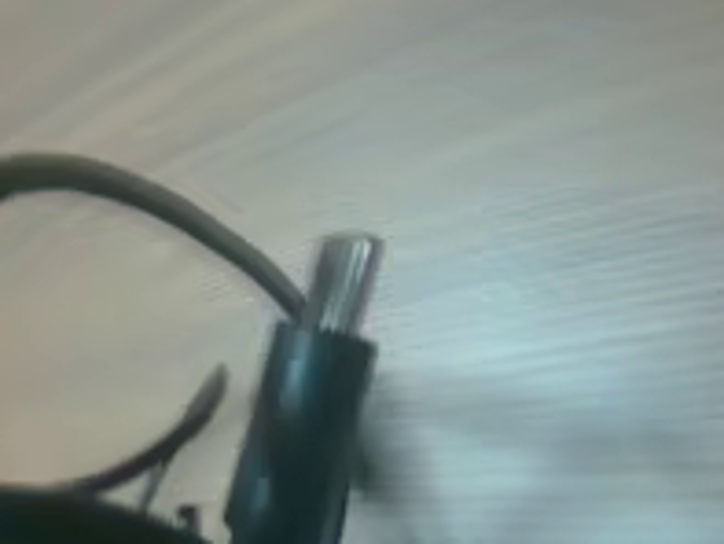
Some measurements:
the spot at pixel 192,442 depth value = 336 millimeters
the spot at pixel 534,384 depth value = 248 millimeters
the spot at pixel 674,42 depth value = 240 millimeters
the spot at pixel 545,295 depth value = 250 millimeters
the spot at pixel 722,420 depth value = 214 millimeters
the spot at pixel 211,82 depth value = 366 millimeters
